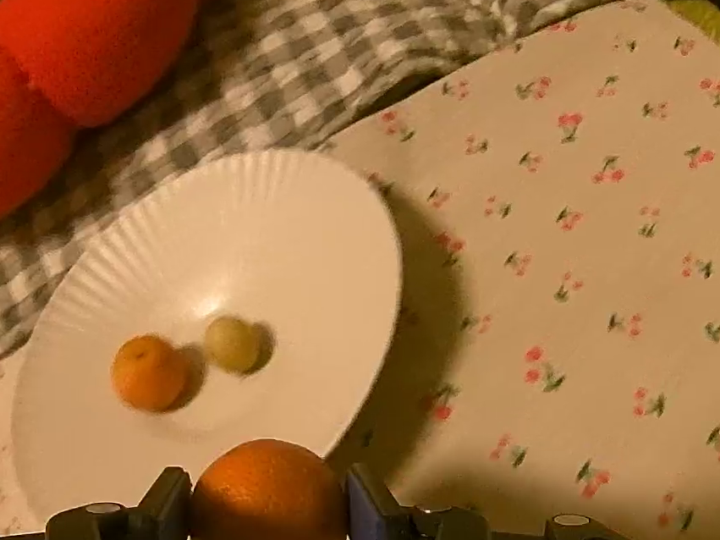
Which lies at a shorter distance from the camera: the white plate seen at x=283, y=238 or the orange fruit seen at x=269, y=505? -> The orange fruit is in front.
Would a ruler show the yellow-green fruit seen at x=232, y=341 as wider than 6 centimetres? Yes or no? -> no
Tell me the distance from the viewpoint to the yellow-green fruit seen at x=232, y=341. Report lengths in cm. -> 28.5 centimetres.
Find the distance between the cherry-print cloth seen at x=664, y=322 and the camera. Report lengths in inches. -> 8.0 inches, roughly.
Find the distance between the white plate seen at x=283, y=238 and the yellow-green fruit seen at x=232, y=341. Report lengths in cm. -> Around 5.7 centimetres, point to point.
